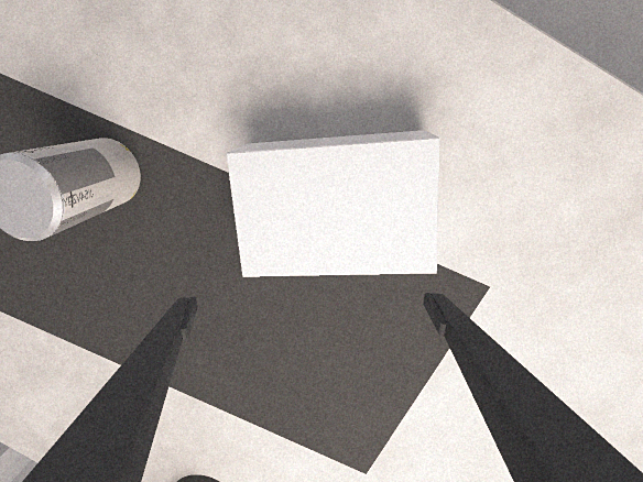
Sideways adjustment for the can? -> 17.2 centimeters left
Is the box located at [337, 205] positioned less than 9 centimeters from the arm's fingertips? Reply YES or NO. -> NO
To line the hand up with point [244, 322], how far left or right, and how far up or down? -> 5.4 centimeters left; 18.3 centimeters down
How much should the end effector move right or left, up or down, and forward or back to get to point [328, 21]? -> 2.7 centimeters right; 10.7 centimeters up; 24.1 centimeters forward
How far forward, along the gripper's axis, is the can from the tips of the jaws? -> 13.9 centimeters
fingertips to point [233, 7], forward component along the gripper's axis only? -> 25.6 centimeters
